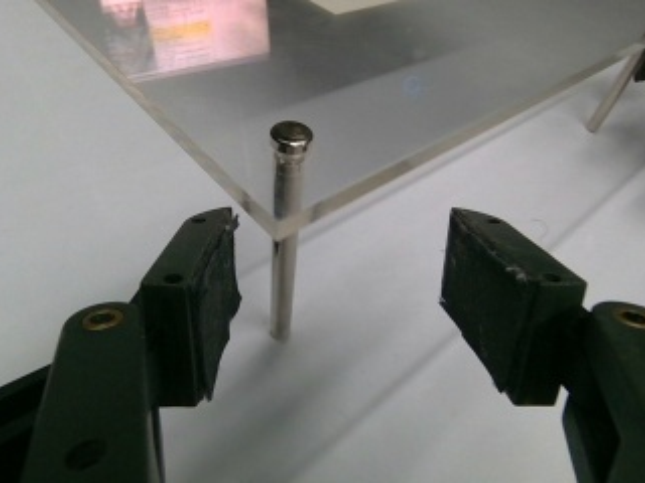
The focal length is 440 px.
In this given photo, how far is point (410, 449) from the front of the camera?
0.392 feet

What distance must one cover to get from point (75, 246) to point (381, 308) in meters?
0.10

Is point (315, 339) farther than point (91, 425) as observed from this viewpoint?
Yes

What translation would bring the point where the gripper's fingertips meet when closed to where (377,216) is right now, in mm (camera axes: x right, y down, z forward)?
(13, -12, 54)

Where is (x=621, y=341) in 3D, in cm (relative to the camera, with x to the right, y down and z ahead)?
(4.3, 1.4, 6.3)

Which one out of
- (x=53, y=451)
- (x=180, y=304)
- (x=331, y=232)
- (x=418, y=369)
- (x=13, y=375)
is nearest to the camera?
(x=53, y=451)

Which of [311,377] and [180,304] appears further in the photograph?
[311,377]

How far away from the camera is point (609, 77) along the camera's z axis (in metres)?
0.28

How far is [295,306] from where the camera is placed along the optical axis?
0.14 meters

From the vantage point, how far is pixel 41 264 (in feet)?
0.41

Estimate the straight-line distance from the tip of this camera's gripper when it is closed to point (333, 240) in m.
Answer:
0.04

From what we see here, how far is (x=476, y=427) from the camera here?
12.8 cm

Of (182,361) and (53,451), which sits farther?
(182,361)

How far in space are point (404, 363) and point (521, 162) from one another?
12.5 centimetres

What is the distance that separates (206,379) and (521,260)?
0.06 meters

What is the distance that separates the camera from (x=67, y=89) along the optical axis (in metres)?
0.17

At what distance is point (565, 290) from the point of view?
0.07 meters

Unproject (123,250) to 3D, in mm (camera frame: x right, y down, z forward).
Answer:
(-61, 3, 133)

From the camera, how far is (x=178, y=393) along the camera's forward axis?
0.241 ft

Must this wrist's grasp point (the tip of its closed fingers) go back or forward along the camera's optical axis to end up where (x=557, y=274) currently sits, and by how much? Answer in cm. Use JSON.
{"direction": "back", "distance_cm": 4.0}

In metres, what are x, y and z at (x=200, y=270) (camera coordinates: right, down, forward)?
(-0.021, 0.005, 0.074)

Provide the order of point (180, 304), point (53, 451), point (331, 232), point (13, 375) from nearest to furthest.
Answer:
point (53, 451), point (180, 304), point (13, 375), point (331, 232)

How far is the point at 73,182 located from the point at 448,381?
0.448 ft

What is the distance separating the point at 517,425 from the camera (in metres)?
0.13

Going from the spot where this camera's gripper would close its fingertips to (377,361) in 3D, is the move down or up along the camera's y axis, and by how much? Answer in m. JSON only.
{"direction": "down", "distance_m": 0.034}

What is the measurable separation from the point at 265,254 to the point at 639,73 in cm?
23.0

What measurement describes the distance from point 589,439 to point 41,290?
131mm
